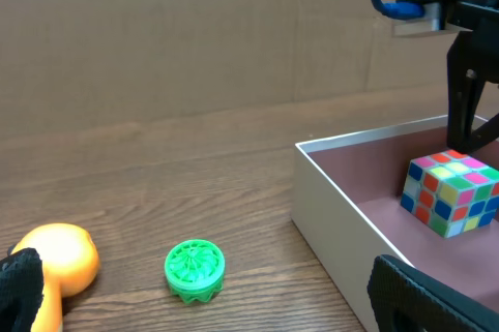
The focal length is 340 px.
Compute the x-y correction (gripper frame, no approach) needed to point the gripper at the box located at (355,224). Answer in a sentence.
The sideways and vertical offset from the gripper's axis to the box located at (355,224) is 0.103 m right and 0.080 m down.

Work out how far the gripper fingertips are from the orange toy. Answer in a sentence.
The gap from the gripper tips to the orange toy is around 0.217 m.

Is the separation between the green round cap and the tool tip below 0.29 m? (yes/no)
Yes

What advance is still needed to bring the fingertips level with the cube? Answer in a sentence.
The along-axis distance from the fingertips to the cube works out to 0.175 m.

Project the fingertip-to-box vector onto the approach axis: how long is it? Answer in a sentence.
The forward distance from the fingertips along the gripper's pointing direction to the box is 0.115 m.

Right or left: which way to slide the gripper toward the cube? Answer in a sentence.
Horizontally, the cube is offset from the gripper to the right.

